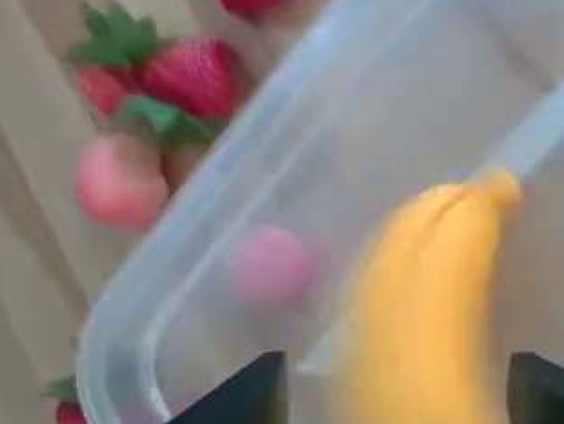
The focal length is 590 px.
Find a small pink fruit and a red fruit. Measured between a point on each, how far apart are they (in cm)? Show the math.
Small pink fruit: pixel (124, 190), depth ≈ 20.2 cm
Red fruit: pixel (188, 75), depth ≈ 18.8 cm
Difference across the image ≈ 4.3 cm
Depth difference = 20.2 - 18.8 = 1.4 cm
Distance = √(difference across the image² + depth difference²) = √(4.3² + 1.4²) = 4.5 cm
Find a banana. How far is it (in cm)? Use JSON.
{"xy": [419, 413], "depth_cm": 14.7}
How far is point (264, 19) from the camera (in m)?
0.20
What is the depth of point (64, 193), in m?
0.25
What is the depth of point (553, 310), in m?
0.17
